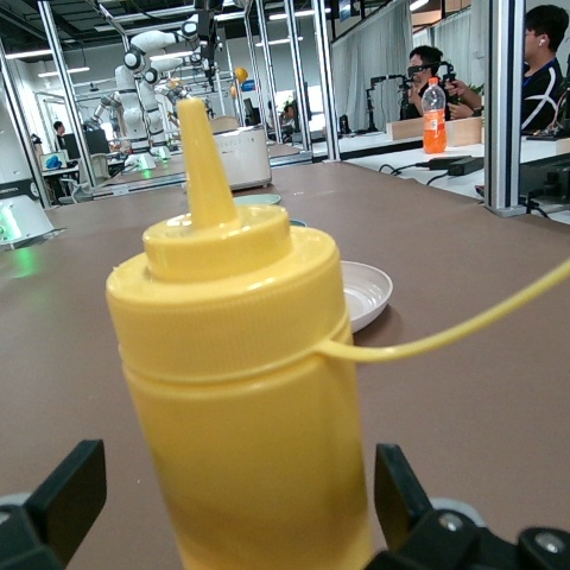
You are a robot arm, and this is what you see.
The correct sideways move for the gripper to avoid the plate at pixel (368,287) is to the left.
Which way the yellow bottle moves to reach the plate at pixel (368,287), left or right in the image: right.
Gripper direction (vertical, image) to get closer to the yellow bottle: up.
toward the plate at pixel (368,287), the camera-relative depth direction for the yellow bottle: farther
